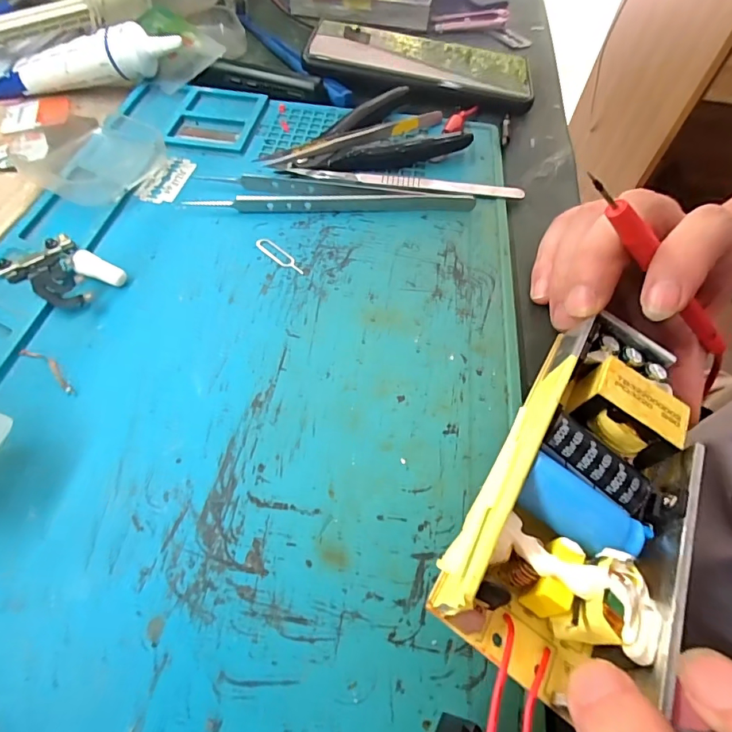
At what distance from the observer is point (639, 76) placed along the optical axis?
0.833 meters

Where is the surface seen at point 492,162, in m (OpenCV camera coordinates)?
(0.080, -0.129, 0.281)

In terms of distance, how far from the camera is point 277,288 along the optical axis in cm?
21.3

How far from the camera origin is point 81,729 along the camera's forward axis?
120mm

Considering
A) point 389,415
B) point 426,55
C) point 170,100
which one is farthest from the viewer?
point 426,55

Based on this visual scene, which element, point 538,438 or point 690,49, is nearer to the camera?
point 538,438

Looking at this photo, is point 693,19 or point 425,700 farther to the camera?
point 693,19

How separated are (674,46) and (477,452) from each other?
3.026 ft

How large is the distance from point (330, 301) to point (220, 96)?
0.200m

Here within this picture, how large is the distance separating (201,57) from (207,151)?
0.099 metres

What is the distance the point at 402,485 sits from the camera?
0.162 meters

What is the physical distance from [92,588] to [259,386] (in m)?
0.086

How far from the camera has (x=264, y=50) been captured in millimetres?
358

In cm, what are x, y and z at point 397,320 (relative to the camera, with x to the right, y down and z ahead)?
(1.4, -2.1, 20.5)

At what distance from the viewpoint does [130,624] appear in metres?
0.134

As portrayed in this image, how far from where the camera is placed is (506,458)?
0.141 meters

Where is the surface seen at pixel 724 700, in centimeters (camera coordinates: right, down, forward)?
(6.4, 6.0, 8.0)

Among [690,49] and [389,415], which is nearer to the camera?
[389,415]

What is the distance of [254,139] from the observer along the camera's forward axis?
283mm

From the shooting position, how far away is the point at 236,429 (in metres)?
0.171

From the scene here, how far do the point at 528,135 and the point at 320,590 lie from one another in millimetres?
306

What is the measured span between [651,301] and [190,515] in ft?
0.593

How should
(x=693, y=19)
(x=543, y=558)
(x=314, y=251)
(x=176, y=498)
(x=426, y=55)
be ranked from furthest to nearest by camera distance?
1. (x=693, y=19)
2. (x=426, y=55)
3. (x=314, y=251)
4. (x=176, y=498)
5. (x=543, y=558)
